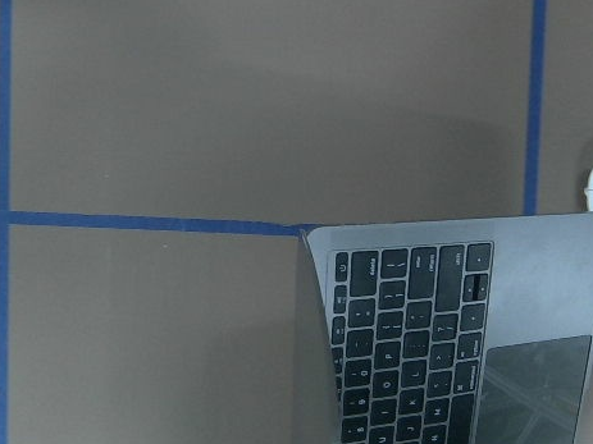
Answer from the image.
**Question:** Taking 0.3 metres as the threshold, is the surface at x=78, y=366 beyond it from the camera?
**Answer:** yes

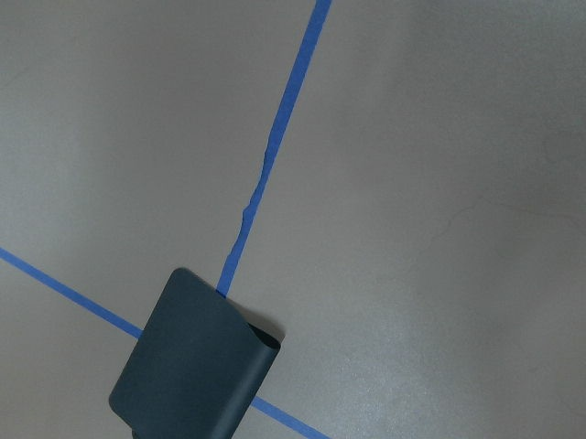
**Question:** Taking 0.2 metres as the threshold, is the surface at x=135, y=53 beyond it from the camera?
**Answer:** yes

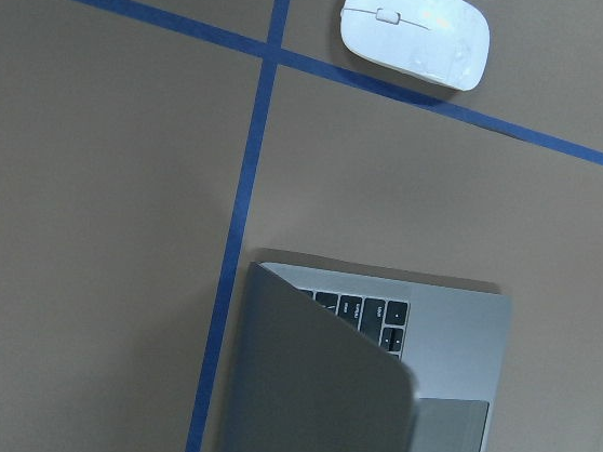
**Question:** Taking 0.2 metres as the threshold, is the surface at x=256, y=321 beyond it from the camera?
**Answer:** yes

